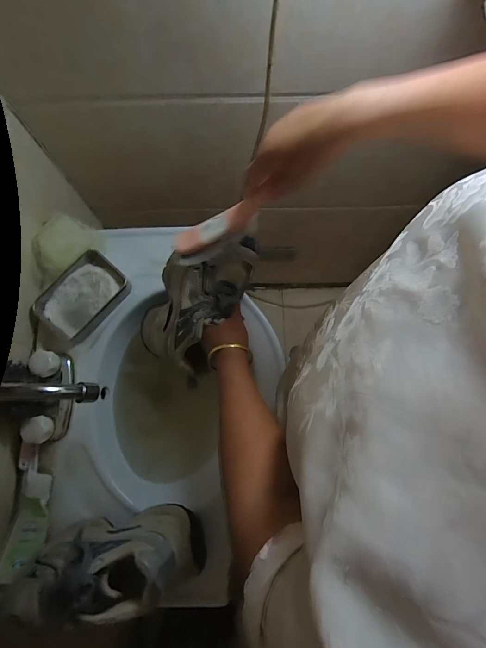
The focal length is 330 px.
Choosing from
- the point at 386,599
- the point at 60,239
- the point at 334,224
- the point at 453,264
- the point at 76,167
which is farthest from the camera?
the point at 334,224

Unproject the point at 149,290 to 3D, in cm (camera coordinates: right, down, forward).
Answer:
(-16.8, -5.9, 58.9)

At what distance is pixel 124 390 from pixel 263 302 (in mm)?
807

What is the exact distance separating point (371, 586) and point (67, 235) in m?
0.602

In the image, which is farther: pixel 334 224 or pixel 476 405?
pixel 334 224

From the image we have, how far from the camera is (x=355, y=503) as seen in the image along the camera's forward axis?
0.461ft

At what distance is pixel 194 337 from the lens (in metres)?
0.469

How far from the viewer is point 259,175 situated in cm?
34.5

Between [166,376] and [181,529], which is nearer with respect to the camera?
[181,529]

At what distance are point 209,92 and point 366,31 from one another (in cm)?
22.4

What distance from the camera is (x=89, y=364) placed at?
1.862ft

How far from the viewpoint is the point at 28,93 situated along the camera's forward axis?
1.605ft

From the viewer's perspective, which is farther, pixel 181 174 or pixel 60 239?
pixel 181 174

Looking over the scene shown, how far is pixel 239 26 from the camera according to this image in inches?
16.13

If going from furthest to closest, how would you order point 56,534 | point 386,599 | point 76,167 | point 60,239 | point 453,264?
point 76,167 > point 60,239 > point 56,534 > point 453,264 > point 386,599

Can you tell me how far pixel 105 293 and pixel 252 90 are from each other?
39.7 cm

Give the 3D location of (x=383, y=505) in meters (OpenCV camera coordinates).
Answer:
(0.057, 0.074, 0.134)

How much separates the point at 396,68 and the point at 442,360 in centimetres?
49.6

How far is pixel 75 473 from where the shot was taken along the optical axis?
51.9cm

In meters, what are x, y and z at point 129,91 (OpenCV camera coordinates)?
(-0.171, -0.350, 0.496)

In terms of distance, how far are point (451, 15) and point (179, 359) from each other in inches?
22.00

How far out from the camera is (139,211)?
79.3cm

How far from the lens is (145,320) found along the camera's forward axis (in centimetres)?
53.7
